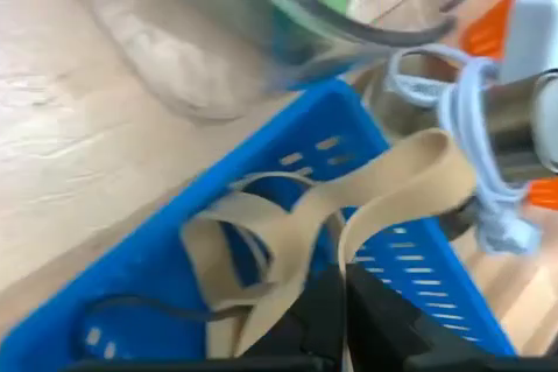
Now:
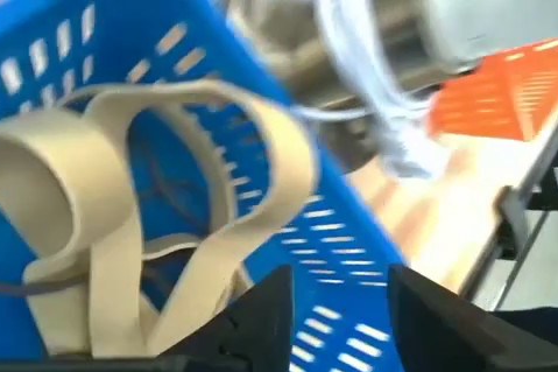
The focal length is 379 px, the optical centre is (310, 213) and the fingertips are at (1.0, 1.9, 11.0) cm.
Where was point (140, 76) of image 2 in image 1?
[290, 162]
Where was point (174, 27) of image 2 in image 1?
[333, 137]
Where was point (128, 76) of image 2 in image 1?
[283, 163]
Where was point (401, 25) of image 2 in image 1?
[511, 130]
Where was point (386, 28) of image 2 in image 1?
[497, 129]
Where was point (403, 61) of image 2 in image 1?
[510, 158]
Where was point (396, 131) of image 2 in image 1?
[497, 213]
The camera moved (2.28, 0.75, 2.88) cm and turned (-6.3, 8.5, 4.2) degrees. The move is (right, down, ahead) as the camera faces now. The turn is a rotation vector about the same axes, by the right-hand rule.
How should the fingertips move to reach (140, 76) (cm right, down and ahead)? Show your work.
Match in image 1: (290, 162)
Lens distortion: small
With the camera's turn undone = (290, 162) rotated by (6.3, -8.5, -4.2) degrees = (226, 121)
Parallax in x = 226 − 140 = 86 px
Pixels from centre = 226 − 310 = -84 px
Depth = (focal length × move right − pixels from centre × move ahead) ÷ parallax = (379 × 2.28 − (-84) × 2.88) ÷ 86 = (864.12 − (-241.92)) ÷ 86 = 1106.04 ÷ 86 = 12.9 cm
Right of the camera = (x − centre x) × depth ÷ focal length = (140 − 310) × 12.9 ÷ 379 = -5.8 cm
Down from the camera = (y − centre y) × depth ÷ focal length = (76 − 213) × 12.9 ÷ 379 = -4.7 cm
Offset = (right, down, depth) − fingertips = (-5.8, -4.7, 12.9) − (1.0, 1.9, 11.0) = (-6.8, -6.6, 1.9) cm
Between the fingers? no
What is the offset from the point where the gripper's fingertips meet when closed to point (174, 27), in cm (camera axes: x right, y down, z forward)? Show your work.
Match in image 1: (333, 137)
Lens distortion: small
With the camera's turn undone = (333, 137) rotated by (6.3, -8.5, -4.2) degrees = (269, 93)
Parallax in x = 269 − 174 = 95 px
Pixels from centre = 269 − 310 = -41 px
Depth = (focal length × move right − pixels from centre × move ahead) ÷ parallax = (379 × 2.28 − (-41) × 2.88) ÷ 95 = (864.12 − (-118.08)) ÷ 95 = 982.2 ÷ 95 = 10.3 cm
Right of the camera = (x − centre x) × depth ÷ focal length = (174 − 310) × 10.3 ÷ 379 = -3.7 cm
Down from the camera = (y − centre y) × depth ÷ focal length = (27 − 213) × 10.3 ÷ 379 = -5.1 cm
Offset = (right, down, depth) − fingertips = (-3.7, -5.1, 10.3) − (1.0, 1.9, 11.0) = (-4.7, -7.0, -0.7) cm
Between the fingers? no
